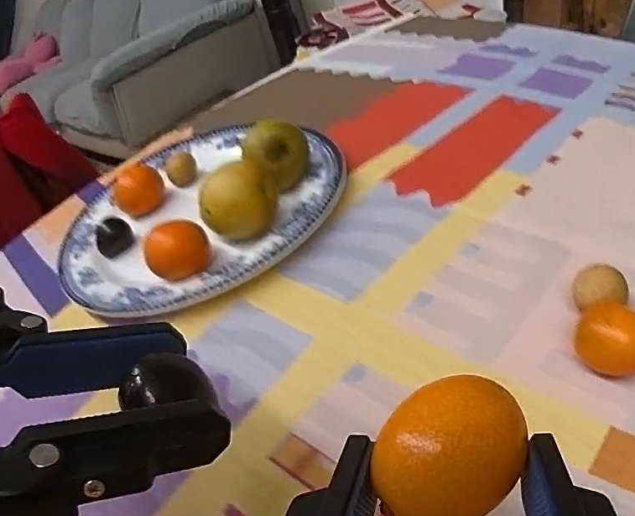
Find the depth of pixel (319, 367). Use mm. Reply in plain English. In camera coordinates, pixel (319, 367) has a depth of 239 mm.
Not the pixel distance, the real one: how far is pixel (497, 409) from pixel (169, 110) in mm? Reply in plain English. distance from pixel (497, 409) to pixel (169, 110) is roughly 2079 mm
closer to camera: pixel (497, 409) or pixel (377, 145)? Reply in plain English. Depth-wise, of pixel (497, 409) and pixel (377, 145), the nearer is pixel (497, 409).
